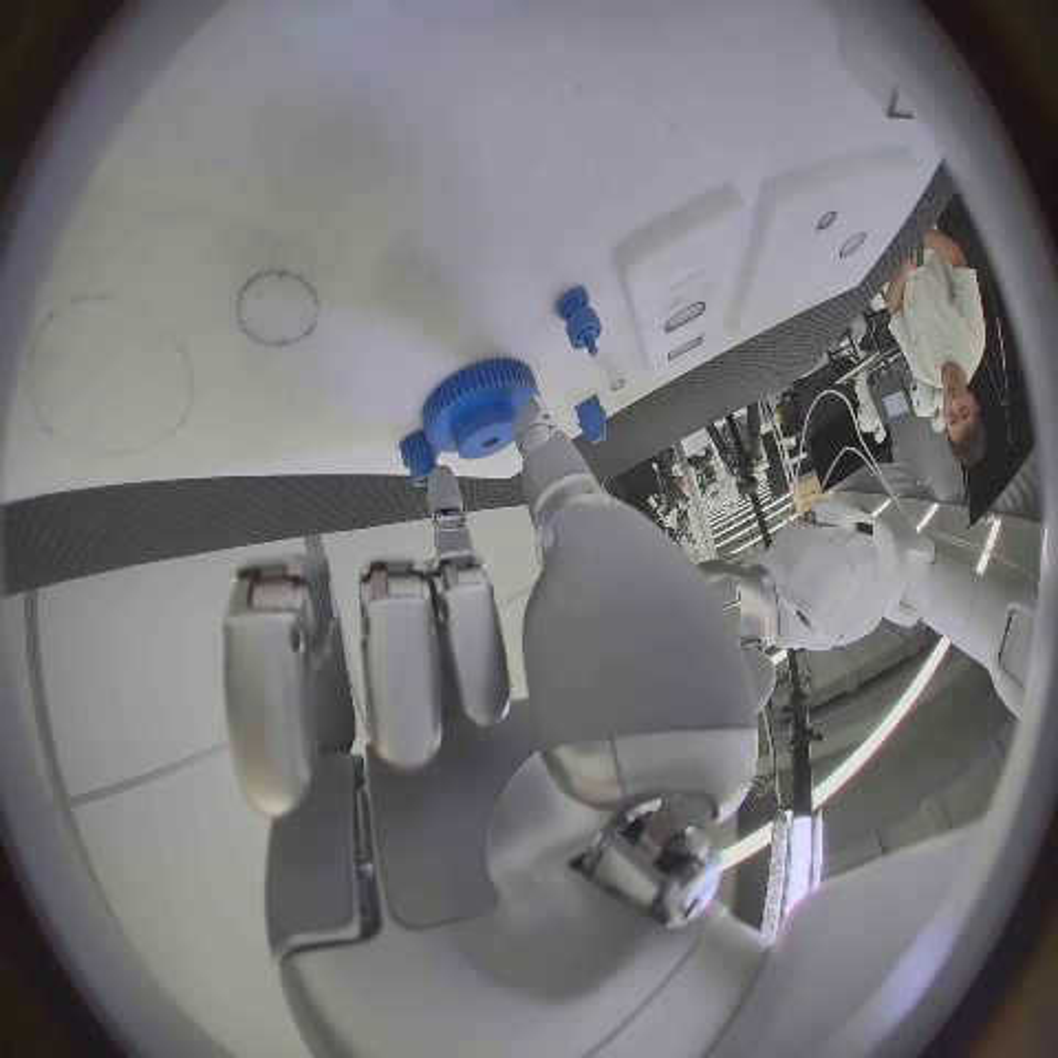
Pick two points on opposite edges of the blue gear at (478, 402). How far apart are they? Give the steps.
Actual size: about 4.5 cm
Edges: (454, 451), (499, 360)
Size in the image = sqrt((499 - 454)^2 + (451 - 360)^2) = 102 px
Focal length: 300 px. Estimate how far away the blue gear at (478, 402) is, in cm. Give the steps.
Depth = focal length * actual size / size in the image = 300 * 4.5 / 102 = 13.2 cm
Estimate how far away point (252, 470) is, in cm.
11.2
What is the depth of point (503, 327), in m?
0.111
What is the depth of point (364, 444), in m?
0.145
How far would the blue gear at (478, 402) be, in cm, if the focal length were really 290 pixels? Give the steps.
Depth = focal length * actual size / size in the image = 290 * 4.5 / 102 = 12.8 cm
